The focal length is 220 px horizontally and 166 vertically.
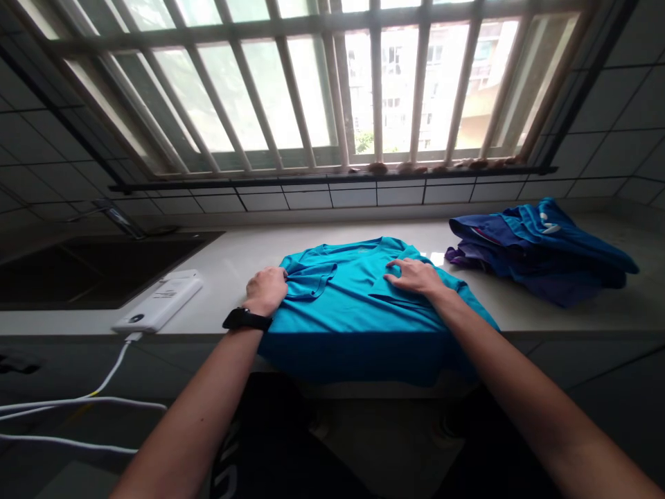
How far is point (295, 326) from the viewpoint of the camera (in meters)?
0.37

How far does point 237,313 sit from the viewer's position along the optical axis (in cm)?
34.0

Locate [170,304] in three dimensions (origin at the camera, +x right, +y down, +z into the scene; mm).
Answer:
(-293, 135, 445)

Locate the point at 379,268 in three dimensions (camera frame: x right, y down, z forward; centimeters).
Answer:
(10.9, 5.8, 48.1)

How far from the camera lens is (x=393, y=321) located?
13.50 inches

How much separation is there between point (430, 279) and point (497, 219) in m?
0.24

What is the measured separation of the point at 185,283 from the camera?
0.50 m

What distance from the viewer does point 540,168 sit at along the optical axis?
552mm

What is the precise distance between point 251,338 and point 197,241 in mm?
645

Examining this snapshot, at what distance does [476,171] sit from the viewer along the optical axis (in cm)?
58.9

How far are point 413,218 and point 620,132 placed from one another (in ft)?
1.83

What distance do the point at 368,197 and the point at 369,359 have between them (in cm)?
58.8

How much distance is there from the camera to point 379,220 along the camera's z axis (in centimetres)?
76.2

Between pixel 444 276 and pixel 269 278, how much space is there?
33.1 cm

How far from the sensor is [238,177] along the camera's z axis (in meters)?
0.73

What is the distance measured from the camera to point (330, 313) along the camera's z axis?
383mm

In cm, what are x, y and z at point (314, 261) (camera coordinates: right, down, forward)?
(-4.0, 3.8, 53.5)

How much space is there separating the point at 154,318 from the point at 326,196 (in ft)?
1.86
